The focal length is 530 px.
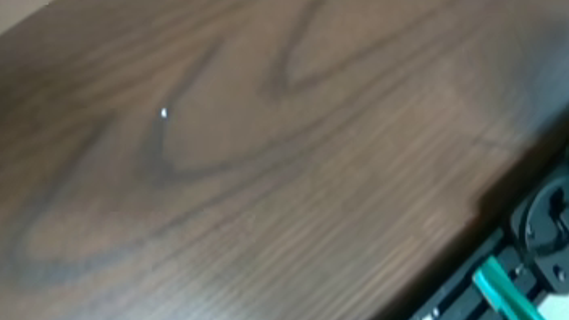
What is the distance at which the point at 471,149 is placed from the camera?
1.258 feet

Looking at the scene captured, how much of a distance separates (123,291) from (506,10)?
1.144ft

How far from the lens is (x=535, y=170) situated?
40.0cm

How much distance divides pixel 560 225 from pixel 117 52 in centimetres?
30.8

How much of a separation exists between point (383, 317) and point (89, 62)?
0.240 meters

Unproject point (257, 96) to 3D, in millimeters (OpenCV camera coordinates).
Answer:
(-18, -40, 336)

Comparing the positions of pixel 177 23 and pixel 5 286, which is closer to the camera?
pixel 5 286

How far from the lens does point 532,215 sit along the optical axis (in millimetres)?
354

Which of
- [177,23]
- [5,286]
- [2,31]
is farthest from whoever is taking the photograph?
[177,23]

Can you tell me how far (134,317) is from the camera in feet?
0.932

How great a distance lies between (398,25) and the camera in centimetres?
38.3

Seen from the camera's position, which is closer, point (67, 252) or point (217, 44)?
point (67, 252)

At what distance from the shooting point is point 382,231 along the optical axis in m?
0.347

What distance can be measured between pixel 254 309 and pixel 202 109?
0.410ft

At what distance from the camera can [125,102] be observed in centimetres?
30.6

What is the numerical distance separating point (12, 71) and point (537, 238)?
34.1cm

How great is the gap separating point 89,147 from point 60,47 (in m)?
0.061

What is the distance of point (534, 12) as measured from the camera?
42.9 centimetres

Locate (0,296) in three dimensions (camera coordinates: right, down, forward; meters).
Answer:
(-0.149, 0.072, 0.264)

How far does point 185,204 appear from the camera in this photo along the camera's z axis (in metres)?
0.306

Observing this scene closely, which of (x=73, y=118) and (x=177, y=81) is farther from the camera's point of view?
(x=177, y=81)

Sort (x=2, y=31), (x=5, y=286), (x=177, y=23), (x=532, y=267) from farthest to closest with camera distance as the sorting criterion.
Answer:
(x=532, y=267), (x=177, y=23), (x=2, y=31), (x=5, y=286)

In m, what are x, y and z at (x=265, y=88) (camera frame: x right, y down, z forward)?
(-0.013, -0.045, 0.339)
